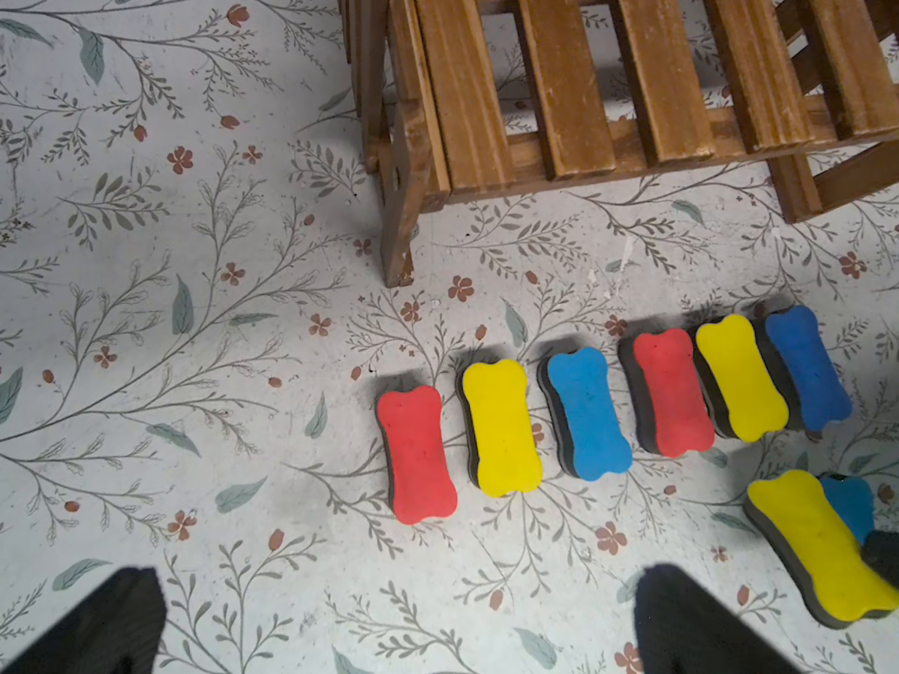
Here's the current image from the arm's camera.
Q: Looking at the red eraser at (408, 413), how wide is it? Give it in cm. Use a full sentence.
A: Edge to edge, the red eraser at (408, 413) spans 3.1 cm.
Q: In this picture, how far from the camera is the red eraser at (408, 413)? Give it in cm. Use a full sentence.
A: In this image, the depth of the red eraser at (408, 413) is roughly 28.8 cm.
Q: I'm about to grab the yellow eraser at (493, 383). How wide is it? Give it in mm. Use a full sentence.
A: To grasp the yellow eraser at (493, 383), the gripper must open about 35 mm.
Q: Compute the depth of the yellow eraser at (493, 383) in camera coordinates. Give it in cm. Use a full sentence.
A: The range from the camera to the yellow eraser at (493, 383) is 29.6 cm.
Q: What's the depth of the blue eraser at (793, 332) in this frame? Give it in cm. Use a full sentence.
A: The distance from the camera to the blue eraser at (793, 332) is 31.3 cm.
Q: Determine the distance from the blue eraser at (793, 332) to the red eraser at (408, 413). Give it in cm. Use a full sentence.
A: The direct distance between the blue eraser at (793, 332) and the red eraser at (408, 413) works out to 24.5 cm.
